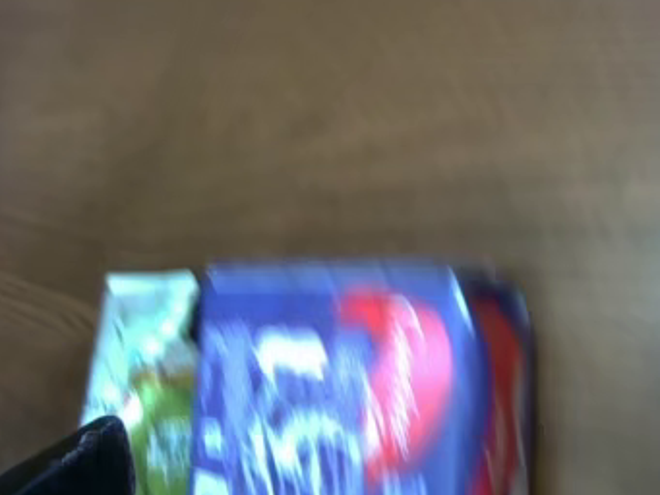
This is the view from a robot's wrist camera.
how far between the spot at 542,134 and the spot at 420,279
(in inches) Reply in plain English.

The 3D distance between the spot at 542,134 and the spot at 420,279 comes to 3.2 in.

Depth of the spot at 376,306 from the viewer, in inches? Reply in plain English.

From the viewpoint of this photo, the spot at 376,306 is 7.9 in away.

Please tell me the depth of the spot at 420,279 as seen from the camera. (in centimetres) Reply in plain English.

The camera sees the spot at 420,279 at a depth of 19.4 cm.

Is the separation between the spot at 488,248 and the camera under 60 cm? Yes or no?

yes

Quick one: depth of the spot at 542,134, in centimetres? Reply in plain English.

The camera is separated from the spot at 542,134 by 22.9 cm.

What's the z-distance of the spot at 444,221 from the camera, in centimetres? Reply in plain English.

The spot at 444,221 lies at roughly 25.1 cm from the camera.

